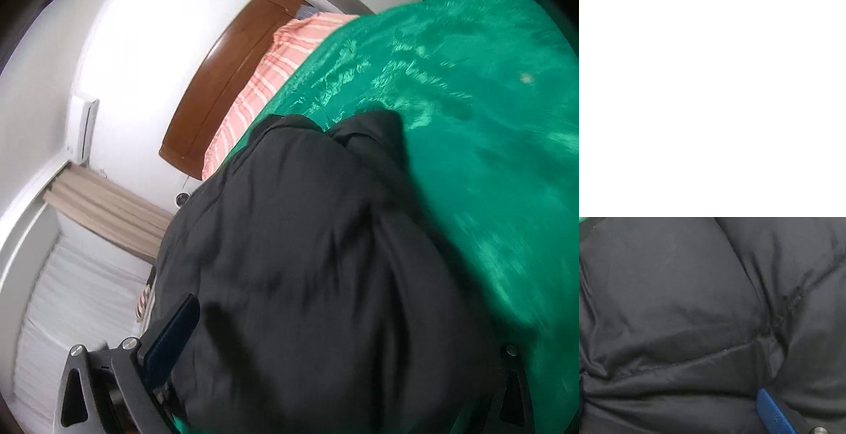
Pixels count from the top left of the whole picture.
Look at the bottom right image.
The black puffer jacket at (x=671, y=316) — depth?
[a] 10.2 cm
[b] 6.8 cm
[a]
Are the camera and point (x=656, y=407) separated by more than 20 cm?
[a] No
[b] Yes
[a]
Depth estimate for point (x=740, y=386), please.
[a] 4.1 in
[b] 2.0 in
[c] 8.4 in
[a]
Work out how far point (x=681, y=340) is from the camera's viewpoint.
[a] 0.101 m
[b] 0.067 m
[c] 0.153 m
[a]
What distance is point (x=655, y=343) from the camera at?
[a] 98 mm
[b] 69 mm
[a]
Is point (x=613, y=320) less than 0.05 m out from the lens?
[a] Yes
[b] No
[b]
